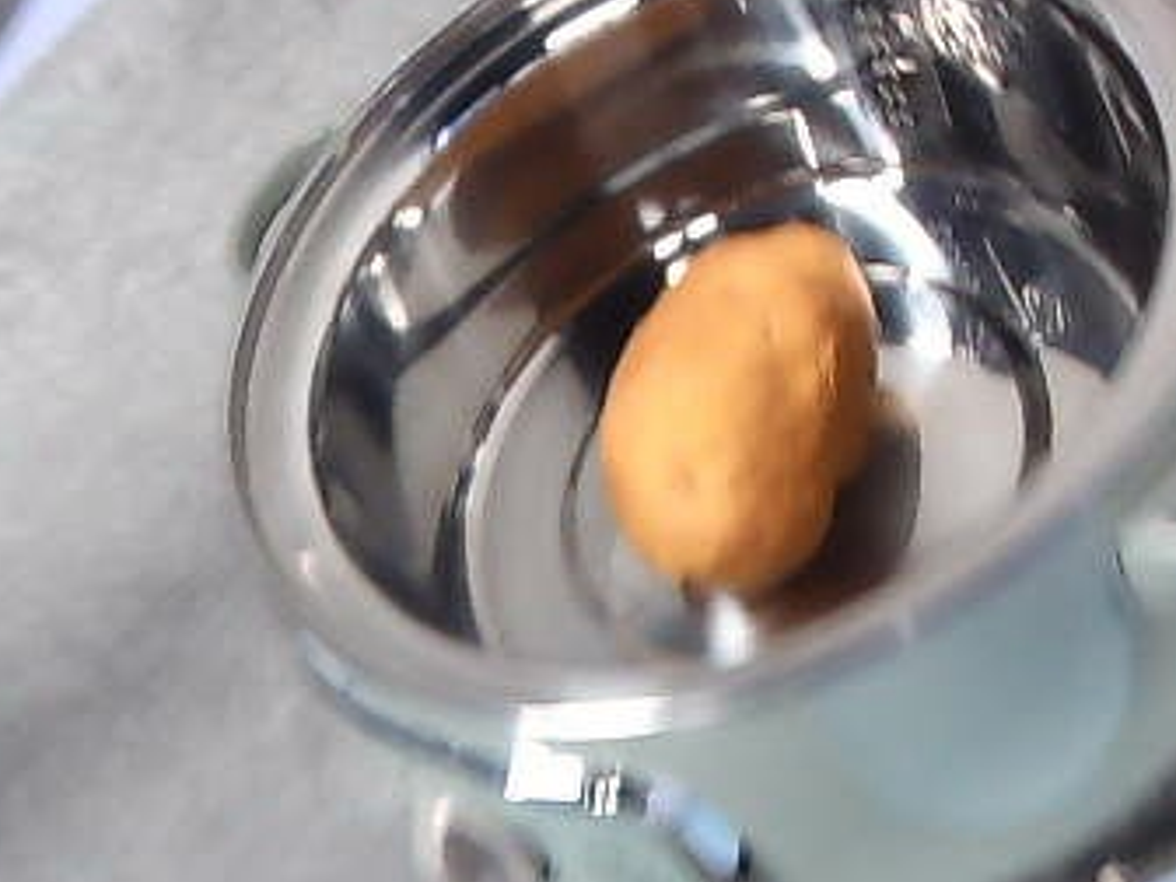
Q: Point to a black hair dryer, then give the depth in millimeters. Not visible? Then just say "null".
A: null
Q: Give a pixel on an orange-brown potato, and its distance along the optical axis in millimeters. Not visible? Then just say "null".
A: x=747, y=404, 366 mm
